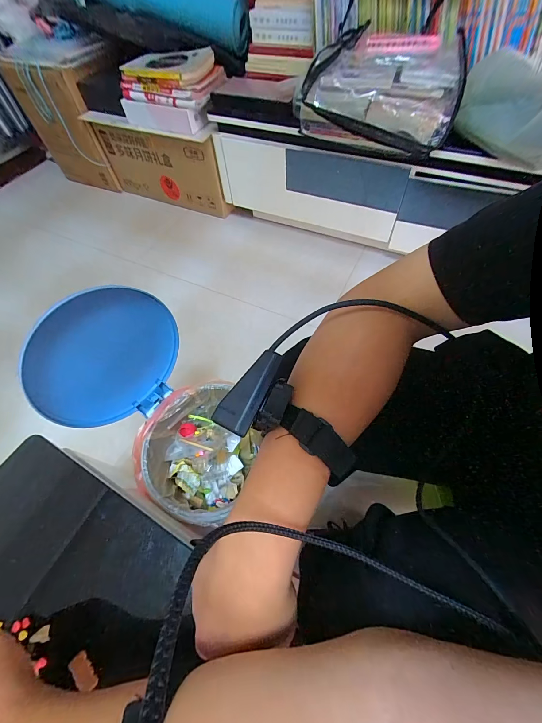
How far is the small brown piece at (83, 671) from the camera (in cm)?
27.1
